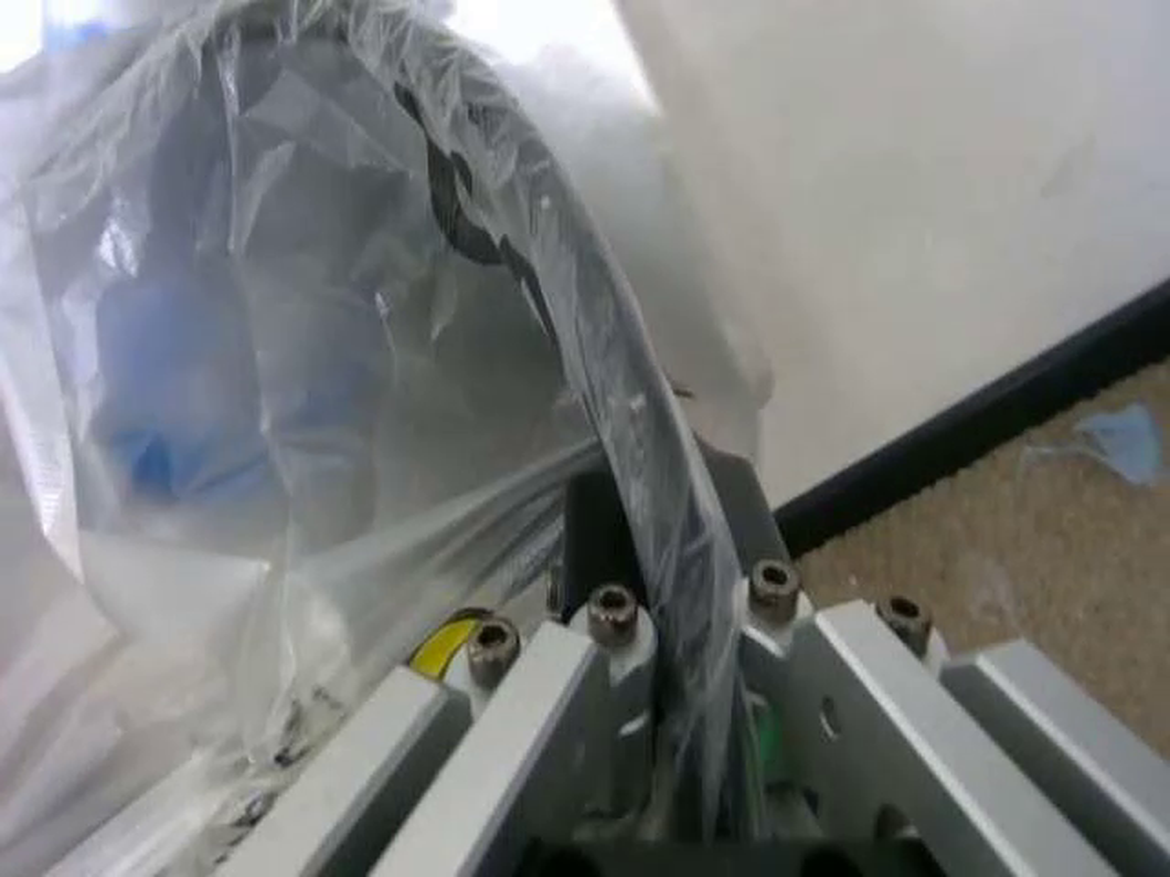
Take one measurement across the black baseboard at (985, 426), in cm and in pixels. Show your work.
True span: about 4.0 cm
Edge pixels: (969, 397), (996, 444)
Span in the image = sqrt((996 - 969)^2 + (444 - 397)^2) = 54 px
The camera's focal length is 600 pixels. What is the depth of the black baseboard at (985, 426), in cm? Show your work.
Depth = focal length * true span / span in the image = 600 * 4.0 / 54 = 44.4 cm
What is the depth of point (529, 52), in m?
0.25
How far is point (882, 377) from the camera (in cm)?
44.7
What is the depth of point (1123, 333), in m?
0.43
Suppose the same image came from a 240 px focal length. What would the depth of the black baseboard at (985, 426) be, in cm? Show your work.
Depth = focal length * true span / span in the image = 240 * 4.0 / 54 = 17.8 cm
